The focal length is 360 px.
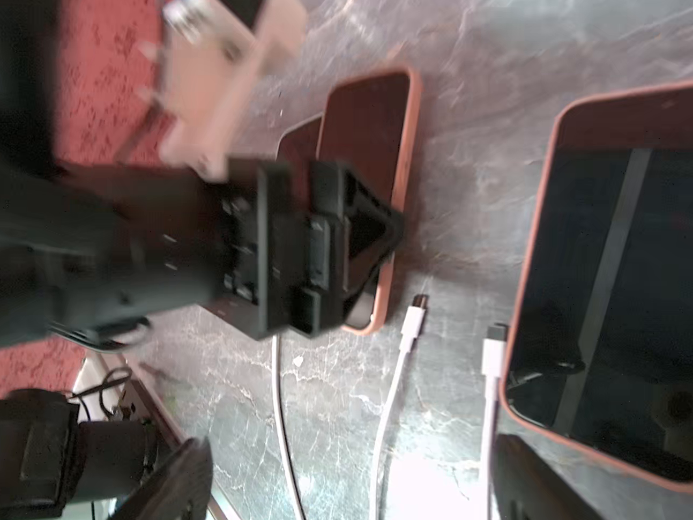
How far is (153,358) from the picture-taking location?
425 mm

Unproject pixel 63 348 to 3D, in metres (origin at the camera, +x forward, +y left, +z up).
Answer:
(0.560, 0.439, -0.127)

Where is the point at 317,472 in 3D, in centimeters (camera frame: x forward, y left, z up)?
(23.3, 1.9, -12.6)

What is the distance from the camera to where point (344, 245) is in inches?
5.65

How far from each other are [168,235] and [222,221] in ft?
0.072

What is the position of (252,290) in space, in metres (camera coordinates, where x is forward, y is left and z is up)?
(0.142, 0.037, -0.011)

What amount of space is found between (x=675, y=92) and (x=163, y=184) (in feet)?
0.705

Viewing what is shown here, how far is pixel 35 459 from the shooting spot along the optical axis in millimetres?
264

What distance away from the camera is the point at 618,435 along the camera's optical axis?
139mm

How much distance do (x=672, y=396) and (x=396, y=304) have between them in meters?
0.131

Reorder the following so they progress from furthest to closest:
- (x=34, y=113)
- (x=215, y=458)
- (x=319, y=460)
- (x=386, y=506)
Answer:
(x=215, y=458)
(x=319, y=460)
(x=386, y=506)
(x=34, y=113)

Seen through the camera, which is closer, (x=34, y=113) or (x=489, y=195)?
(x=34, y=113)

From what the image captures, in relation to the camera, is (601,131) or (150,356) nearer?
(601,131)

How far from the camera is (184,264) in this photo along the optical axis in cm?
13.3

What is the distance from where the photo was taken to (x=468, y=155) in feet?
0.733

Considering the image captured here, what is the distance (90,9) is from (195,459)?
653 mm

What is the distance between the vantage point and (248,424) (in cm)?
28.7

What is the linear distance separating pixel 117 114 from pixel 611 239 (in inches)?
25.31

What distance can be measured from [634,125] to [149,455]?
1.395 feet

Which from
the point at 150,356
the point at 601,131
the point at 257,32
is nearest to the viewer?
the point at 257,32

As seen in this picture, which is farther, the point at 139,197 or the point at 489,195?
the point at 489,195

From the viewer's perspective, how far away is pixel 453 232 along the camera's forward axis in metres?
0.216

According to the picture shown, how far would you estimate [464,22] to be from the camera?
0.837ft
